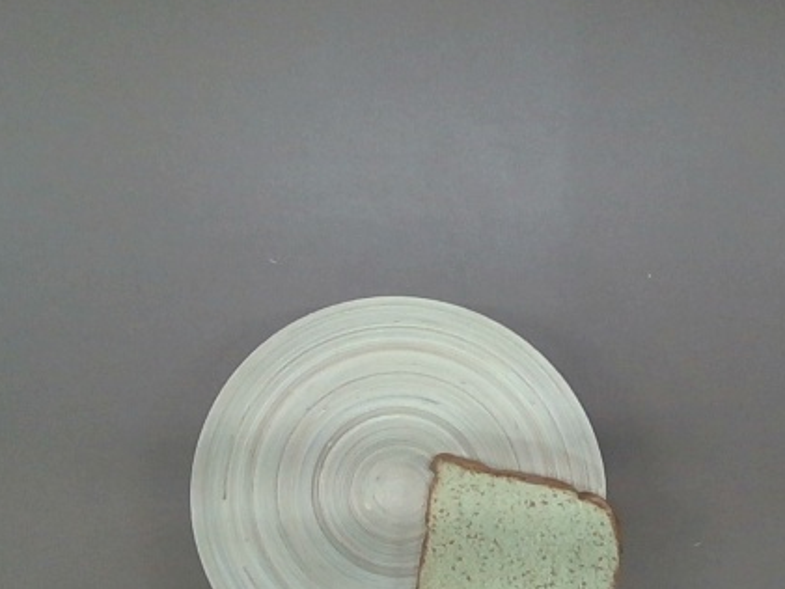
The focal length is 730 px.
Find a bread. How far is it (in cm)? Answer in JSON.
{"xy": [521, 548], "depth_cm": 51.9}
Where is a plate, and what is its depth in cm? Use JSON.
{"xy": [327, 427], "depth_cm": 54.1}
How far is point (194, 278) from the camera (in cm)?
53.9
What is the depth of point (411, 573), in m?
0.557
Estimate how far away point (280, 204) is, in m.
0.534
